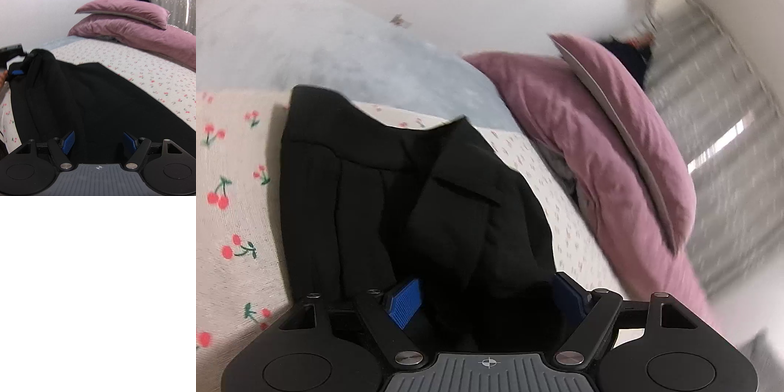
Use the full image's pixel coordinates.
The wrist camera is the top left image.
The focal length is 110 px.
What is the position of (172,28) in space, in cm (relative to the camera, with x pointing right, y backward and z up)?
(42.1, -45.0, 41.2)

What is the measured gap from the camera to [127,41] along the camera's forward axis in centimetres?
59.6

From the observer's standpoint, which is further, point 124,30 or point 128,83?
point 124,30

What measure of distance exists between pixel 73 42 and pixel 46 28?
830mm

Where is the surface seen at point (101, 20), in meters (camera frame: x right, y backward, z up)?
(0.024, -0.624, 0.523)

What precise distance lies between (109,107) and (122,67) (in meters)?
0.21

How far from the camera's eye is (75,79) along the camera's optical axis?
296 millimetres

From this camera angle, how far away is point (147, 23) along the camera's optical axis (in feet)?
1.66

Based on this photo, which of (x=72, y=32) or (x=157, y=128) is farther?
(x=72, y=32)

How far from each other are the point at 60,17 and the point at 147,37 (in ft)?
3.99

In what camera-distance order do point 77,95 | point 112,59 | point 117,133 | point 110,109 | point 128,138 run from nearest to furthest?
point 128,138 → point 117,133 → point 110,109 → point 77,95 → point 112,59

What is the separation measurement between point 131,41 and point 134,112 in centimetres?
52.9

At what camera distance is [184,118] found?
0.642 feet

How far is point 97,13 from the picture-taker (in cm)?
63.8

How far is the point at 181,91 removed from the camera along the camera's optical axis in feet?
0.90

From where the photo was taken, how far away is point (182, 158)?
0.05 metres

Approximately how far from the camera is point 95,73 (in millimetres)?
306

